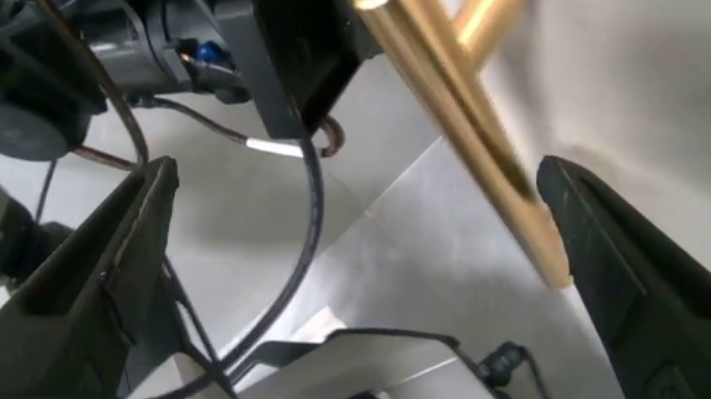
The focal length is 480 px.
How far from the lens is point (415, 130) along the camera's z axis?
2.755 feet

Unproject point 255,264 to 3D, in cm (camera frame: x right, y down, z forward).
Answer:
(-17.9, 11.5, 85.2)

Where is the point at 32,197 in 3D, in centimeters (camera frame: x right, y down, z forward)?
(-42.2, -0.3, 59.7)

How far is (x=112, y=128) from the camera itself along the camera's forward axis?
1.954ft

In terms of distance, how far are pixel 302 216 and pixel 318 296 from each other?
174 millimetres

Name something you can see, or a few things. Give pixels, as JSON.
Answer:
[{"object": "gold handle", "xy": [458, 85]}]

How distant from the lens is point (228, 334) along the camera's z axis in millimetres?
936

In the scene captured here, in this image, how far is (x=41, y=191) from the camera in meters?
0.595

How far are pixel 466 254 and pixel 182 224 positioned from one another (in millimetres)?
452

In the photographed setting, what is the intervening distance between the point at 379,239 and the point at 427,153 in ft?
0.590

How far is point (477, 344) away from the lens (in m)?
0.725

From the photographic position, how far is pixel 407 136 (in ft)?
2.745

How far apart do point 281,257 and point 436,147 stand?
13.62 inches

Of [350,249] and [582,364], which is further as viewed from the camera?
[350,249]

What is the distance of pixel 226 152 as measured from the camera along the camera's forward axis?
2.226 ft

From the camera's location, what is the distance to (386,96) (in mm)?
760
